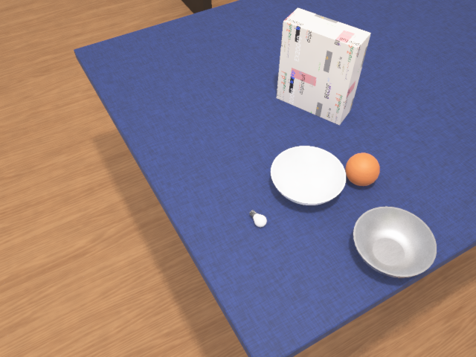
Which of the spot at column 147, row 283 and the ball at column 362, row 169 is the camera farther from?
the spot at column 147, row 283

ok so the spot at column 81, row 142 and the box at column 320, row 64, which one is further away from the camera in this shot
the spot at column 81, row 142

How far is the box at column 320, row 64 located from the bowl at column 308, row 175? A rough figure will do.
9 inches

how about the bowl at column 308, row 175, is it farther than 60 inches from the camera
Return a boolean.
false

Which is closer: the spot at column 433, row 252, the spot at column 328, row 118?
the spot at column 433, row 252

Need the closer of the spot at column 295, row 74 and the spot at column 436, row 352 to the camera.
the spot at column 295, row 74

